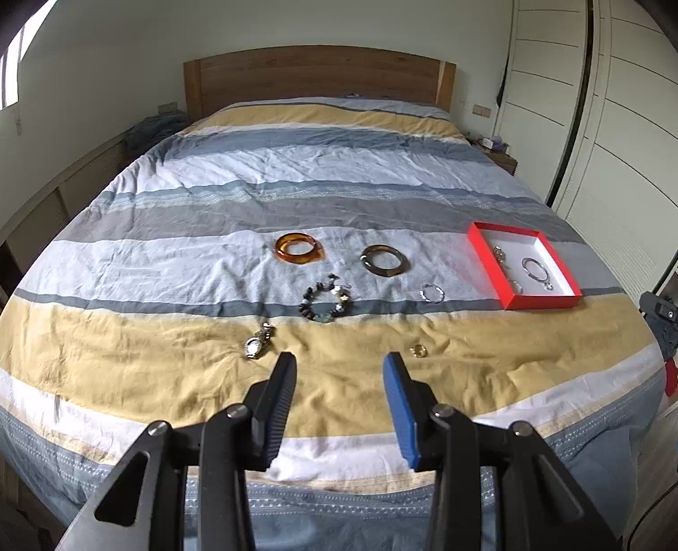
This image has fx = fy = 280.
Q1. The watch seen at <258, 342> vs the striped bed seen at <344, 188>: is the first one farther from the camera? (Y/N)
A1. N

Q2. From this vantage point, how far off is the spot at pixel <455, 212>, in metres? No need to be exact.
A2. 0.62

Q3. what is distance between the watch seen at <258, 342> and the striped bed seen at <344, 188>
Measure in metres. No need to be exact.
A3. 0.48

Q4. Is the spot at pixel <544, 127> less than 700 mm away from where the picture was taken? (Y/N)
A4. N

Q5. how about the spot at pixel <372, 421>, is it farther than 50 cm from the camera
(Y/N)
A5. N

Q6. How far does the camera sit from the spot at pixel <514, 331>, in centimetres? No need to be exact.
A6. 36

